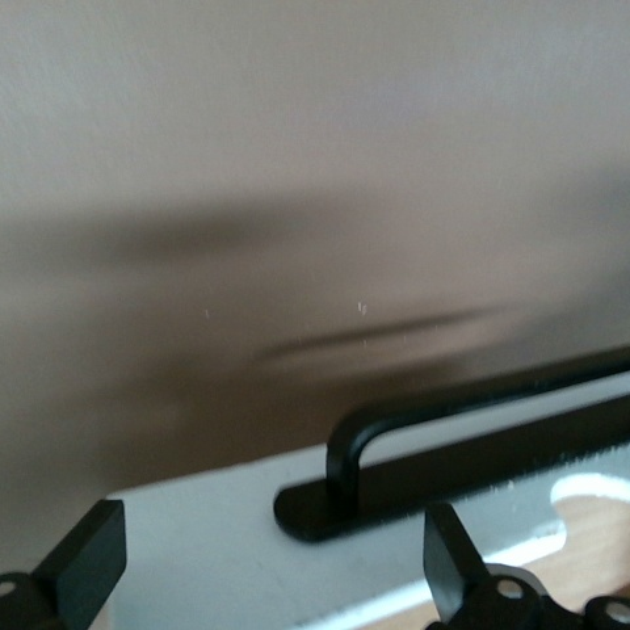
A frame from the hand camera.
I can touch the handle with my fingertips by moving 34 mm to the right, 23 mm up and 27 mm forward.
